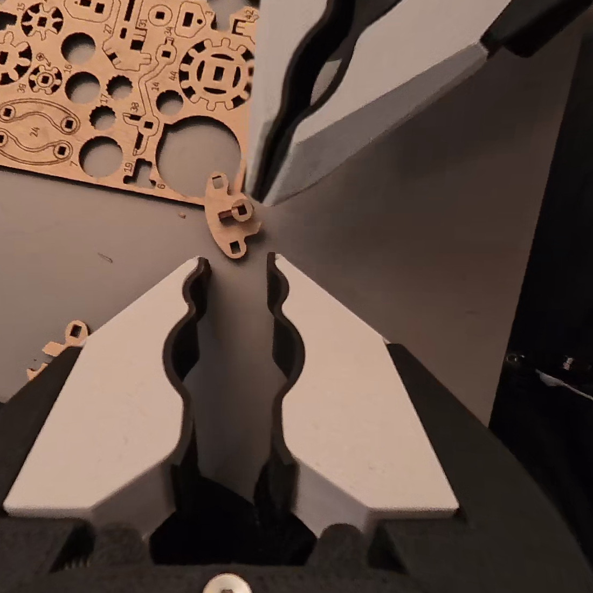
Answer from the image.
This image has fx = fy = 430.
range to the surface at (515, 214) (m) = 0.170
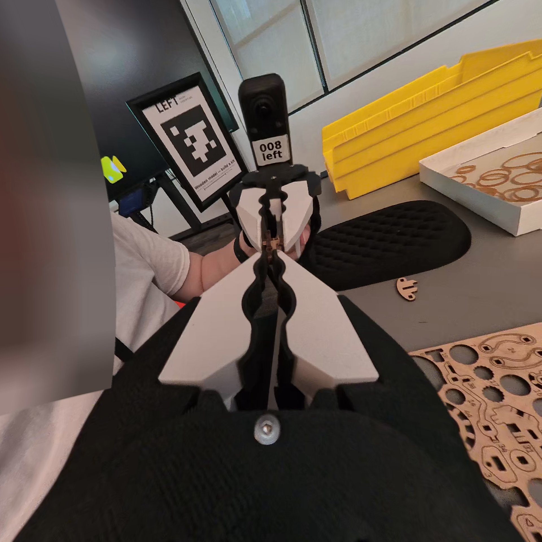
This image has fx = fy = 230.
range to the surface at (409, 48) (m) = 2.041
